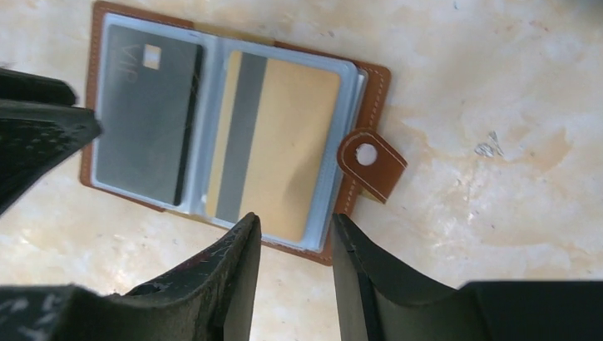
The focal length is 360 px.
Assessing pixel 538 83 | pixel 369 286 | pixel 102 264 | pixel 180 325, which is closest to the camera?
pixel 180 325

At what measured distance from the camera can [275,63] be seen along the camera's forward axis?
16.6 cm

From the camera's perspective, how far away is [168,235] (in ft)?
0.702

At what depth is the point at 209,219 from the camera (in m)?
0.195

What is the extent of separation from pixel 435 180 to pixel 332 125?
5.7 centimetres

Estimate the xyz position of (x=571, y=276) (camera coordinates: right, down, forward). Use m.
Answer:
(0.129, 0.050, 0.167)

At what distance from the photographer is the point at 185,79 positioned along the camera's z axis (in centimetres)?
17.9

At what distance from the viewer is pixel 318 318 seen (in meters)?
0.203

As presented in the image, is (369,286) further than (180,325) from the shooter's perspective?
Yes

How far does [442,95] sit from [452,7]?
38 millimetres

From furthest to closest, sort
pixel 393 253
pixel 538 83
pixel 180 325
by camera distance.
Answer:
pixel 393 253, pixel 538 83, pixel 180 325

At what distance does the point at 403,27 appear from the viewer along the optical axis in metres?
0.162

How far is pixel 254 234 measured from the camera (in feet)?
0.419

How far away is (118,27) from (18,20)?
7.6 centimetres

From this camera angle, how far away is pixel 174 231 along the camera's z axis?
21.2 cm

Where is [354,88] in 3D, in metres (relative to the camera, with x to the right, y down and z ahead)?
(0.024, -0.037, 0.163)

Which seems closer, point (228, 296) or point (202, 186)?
point (228, 296)

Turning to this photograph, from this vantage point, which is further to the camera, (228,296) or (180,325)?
(228,296)

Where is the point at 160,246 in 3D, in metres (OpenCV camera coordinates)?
(-0.084, 0.046, 0.217)

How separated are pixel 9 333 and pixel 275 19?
16.8cm

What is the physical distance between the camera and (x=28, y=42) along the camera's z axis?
0.208 m

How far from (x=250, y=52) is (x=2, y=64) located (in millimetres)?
162

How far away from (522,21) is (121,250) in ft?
0.809
